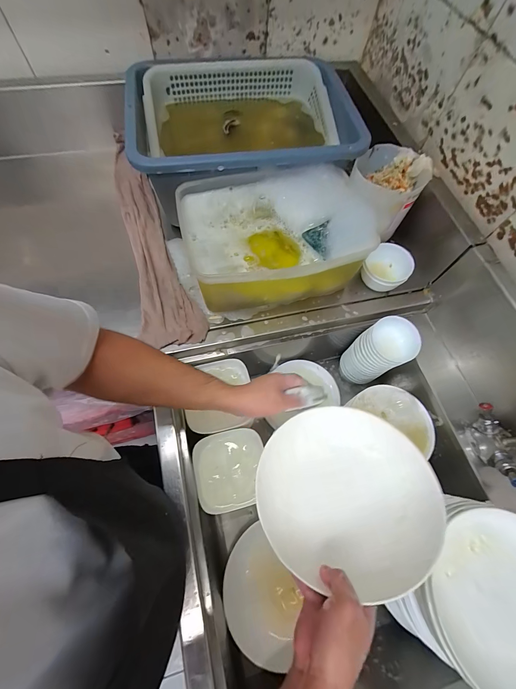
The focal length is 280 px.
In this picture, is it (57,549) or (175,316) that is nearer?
(57,549)

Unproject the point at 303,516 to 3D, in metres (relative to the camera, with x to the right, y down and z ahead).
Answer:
(0.066, 0.253, 0.409)

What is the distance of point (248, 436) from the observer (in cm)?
59.7

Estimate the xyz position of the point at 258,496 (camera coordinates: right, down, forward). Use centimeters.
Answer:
(0.1, 22.7, 41.4)

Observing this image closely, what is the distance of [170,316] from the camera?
61.8 centimetres

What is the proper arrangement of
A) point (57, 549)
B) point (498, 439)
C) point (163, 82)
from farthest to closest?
point (163, 82)
point (498, 439)
point (57, 549)

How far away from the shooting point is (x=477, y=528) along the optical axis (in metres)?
0.44

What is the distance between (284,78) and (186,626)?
116.6cm

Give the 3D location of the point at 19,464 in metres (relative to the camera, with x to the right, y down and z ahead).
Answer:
(-0.149, 0.074, 0.173)

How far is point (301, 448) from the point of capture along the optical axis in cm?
47.9

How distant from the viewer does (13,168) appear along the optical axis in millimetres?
868

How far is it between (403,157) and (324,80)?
308 millimetres

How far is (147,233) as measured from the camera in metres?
0.68

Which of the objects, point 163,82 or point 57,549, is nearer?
point 57,549

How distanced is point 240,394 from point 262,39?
0.95 metres

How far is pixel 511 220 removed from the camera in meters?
0.53

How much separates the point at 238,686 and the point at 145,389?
597 millimetres

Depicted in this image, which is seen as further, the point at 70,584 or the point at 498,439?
the point at 498,439

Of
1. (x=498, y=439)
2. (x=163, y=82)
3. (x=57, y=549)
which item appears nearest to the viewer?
(x=57, y=549)

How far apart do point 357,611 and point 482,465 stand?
446mm

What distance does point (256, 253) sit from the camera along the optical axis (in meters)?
0.55

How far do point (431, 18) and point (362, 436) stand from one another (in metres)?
0.89

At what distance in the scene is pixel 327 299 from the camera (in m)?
0.66
